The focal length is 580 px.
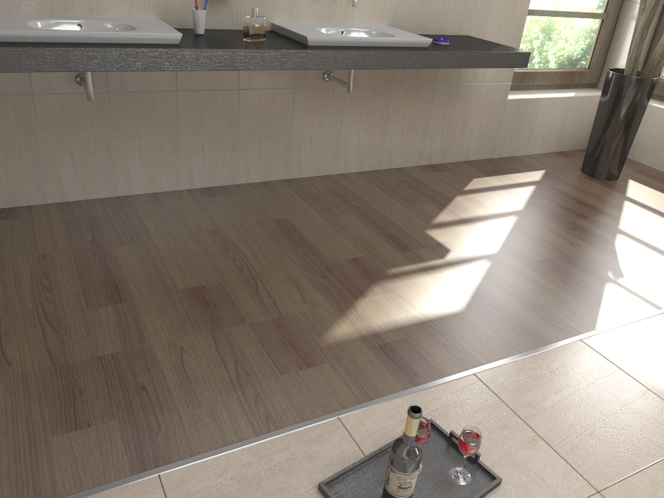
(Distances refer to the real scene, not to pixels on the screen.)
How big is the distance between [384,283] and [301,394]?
0.73m

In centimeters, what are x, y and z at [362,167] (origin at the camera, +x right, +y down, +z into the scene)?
(18, -48, 340)

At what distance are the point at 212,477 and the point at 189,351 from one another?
1.64ft

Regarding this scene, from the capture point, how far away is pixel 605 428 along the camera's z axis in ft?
5.53

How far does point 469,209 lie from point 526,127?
1.20 meters

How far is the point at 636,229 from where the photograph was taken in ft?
9.94

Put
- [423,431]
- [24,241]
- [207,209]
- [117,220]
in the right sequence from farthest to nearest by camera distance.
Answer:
[207,209], [117,220], [24,241], [423,431]

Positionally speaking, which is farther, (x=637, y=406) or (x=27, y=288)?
(x=27, y=288)

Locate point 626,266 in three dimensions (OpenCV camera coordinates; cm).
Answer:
(135, 8, 263)

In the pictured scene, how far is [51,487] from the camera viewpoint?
4.41 feet

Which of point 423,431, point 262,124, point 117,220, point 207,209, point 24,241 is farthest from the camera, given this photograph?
point 262,124

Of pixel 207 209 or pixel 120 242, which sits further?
pixel 207 209

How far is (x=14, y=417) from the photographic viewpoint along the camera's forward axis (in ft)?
4.99

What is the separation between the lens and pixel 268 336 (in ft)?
6.32

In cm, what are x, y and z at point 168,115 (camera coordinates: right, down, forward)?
(-78, -63, 273)

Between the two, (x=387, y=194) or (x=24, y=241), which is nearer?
(x=24, y=241)

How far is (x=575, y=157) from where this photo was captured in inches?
160

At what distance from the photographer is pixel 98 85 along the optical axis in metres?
2.53

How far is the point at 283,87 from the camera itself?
9.64 ft

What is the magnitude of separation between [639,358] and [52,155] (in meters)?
2.52

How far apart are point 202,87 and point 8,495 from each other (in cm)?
196

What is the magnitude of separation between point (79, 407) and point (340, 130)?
2.11 metres

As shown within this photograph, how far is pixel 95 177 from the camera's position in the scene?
2701 mm
